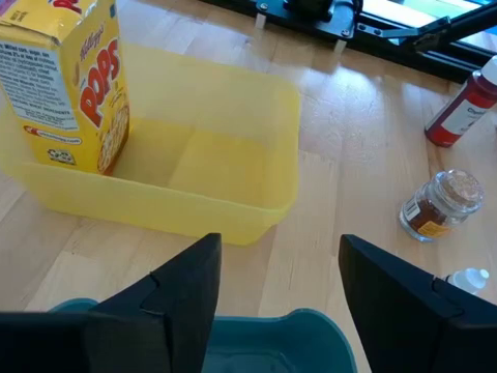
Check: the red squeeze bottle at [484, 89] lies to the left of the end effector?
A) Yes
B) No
B)
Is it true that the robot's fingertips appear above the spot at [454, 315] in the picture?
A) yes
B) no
A)
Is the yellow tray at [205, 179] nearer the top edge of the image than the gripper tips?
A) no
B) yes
B)
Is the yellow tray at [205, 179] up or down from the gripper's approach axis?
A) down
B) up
A)
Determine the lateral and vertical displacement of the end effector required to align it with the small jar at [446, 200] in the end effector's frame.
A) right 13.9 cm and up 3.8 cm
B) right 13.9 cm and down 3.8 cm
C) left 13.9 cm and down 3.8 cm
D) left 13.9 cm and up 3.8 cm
B)
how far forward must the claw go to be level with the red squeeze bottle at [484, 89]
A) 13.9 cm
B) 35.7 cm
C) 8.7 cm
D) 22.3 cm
D)
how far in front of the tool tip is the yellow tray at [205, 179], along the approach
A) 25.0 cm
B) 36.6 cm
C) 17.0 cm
C)
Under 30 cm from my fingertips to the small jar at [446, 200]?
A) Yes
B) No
A)
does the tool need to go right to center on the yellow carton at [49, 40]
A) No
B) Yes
A)
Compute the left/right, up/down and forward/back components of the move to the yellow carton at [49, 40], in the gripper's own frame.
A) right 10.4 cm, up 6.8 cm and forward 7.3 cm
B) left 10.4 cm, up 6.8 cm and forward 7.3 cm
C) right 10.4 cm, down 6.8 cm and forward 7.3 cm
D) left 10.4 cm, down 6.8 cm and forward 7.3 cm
B)
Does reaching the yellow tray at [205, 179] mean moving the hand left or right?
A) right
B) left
B)
